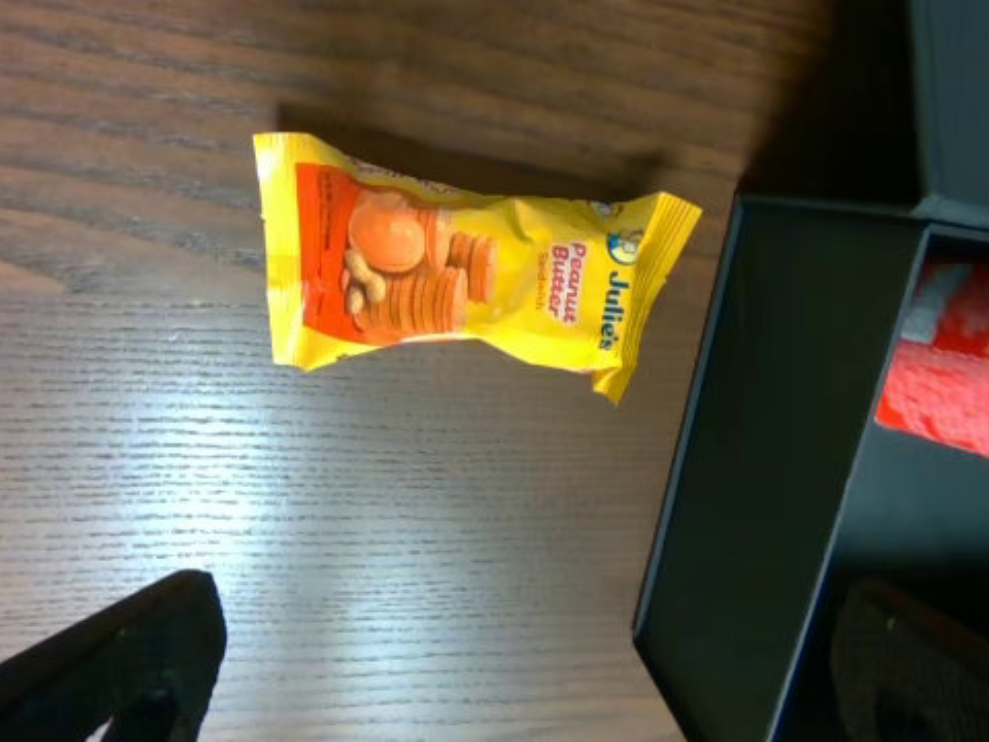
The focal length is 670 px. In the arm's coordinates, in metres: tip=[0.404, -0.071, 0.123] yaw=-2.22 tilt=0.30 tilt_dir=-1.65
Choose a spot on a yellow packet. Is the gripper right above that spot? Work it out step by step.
Yellow packet: pixel (411, 258)
Spot straight below the gripper: (415, 357)
Error right in the picture ~ -0.004 m
Error up in the picture ~ 0.036 m
Picture right, in the arm's axes = (cos(yaw), sin(yaw)) = (cos(-2.22), sin(-2.22)) = (-0.605, -0.797)
Picture up, in the arm's axes = (-sin(yaw), cos(yaw)) = (0.797, -0.605)
Move = error right * picture right + error up * picture up = -0.004 * (-0.605, -0.797) + 0.036 * (0.797, -0.605) = (0.031, -0.019) m
Goal = tip + move = (0.404, -0.071) + (0.031, -0.019) = (0.435, -0.090) m
Distance to move = sqrt(0.031**2 + (-0.019)**2) = 0.036 m
Lined up (within 0.02 m)? 0.036 >= 0.02, so no
